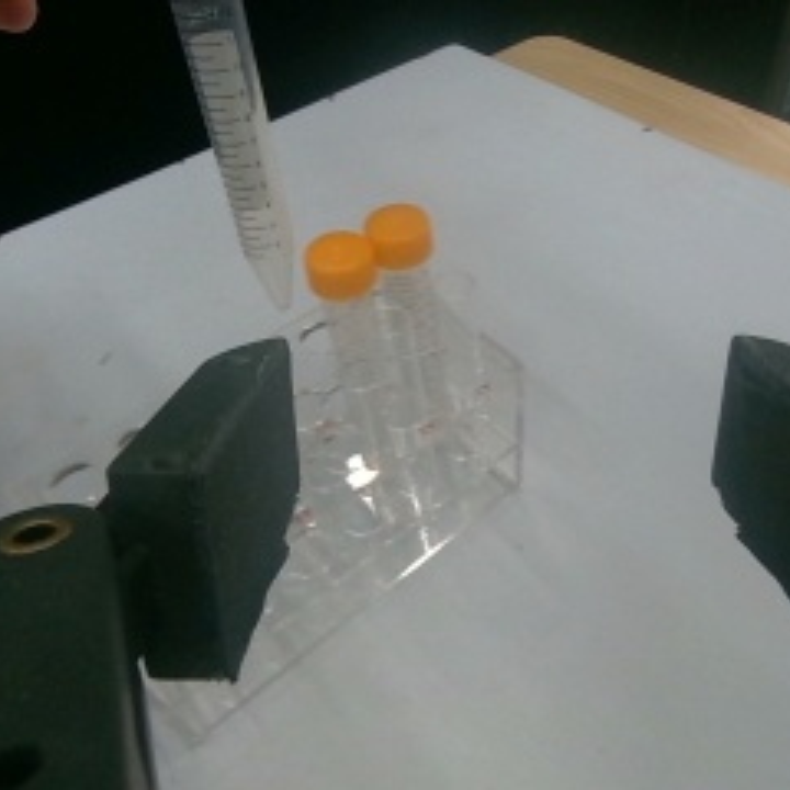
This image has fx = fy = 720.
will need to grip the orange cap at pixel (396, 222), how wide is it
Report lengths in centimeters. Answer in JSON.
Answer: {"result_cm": 1.9}
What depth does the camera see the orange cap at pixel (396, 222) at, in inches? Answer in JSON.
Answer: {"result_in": 8.6}
